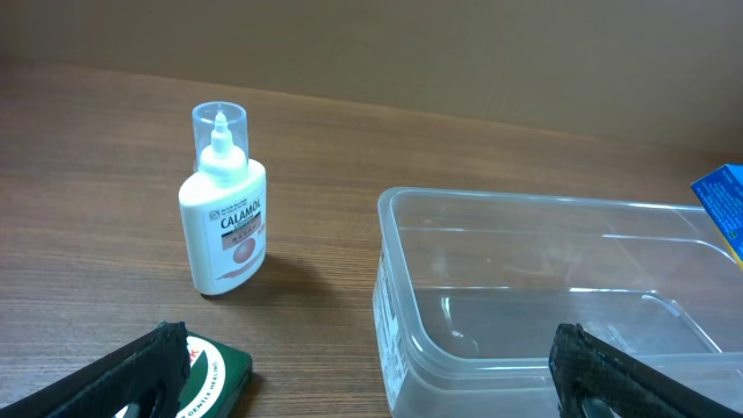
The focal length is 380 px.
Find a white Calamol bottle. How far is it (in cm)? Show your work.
Location: (223, 192)
Endpoints: (180, 203), (266, 203)
Apparent span = 266 - 180 = 86 px
True span ≈ 5.7 cm
Distance = focal length * true span / apparent span = 380 * 5.7 / 86 = 25.2 cm
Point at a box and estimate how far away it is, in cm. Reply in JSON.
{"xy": [506, 265], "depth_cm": 30.0}
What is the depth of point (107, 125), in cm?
43.3
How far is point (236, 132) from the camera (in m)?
0.226
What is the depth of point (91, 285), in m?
0.271
